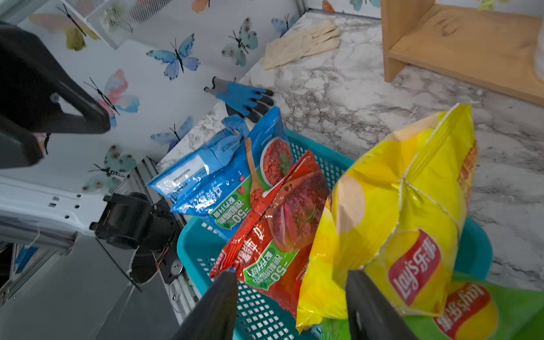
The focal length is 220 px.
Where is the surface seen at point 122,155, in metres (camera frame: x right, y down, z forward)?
(-0.439, -0.043, 0.686)

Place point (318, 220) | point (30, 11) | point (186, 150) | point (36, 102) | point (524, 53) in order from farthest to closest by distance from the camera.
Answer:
point (186, 150), point (30, 11), point (524, 53), point (318, 220), point (36, 102)

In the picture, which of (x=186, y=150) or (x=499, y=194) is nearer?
(x=499, y=194)

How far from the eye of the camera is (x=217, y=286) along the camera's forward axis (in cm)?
8.6

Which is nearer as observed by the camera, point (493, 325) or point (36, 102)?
point (493, 325)

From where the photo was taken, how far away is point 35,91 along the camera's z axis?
15.5 cm

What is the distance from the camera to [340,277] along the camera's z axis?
12.9cm

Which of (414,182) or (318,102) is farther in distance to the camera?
(318,102)

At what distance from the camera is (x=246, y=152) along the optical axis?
0.247 metres

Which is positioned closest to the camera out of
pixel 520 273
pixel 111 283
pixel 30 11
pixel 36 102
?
pixel 36 102

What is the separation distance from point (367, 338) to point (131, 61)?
0.731 m

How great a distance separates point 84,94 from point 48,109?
4.3 centimetres

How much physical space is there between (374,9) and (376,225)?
68.5 centimetres

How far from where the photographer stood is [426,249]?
4.96 inches

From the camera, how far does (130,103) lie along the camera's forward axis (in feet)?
2.089

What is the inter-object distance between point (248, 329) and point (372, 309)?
28.3cm

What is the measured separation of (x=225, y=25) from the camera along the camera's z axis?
0.689 m

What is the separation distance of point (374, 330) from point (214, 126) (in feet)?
2.125

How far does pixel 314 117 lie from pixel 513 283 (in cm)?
40.3

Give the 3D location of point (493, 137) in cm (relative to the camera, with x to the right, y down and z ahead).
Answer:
(36.0, -5.0, 33.5)

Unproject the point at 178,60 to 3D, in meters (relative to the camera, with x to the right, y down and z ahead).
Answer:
(-0.273, -0.302, 0.657)

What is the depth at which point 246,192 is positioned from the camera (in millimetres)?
242

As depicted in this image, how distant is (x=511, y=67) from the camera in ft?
0.978
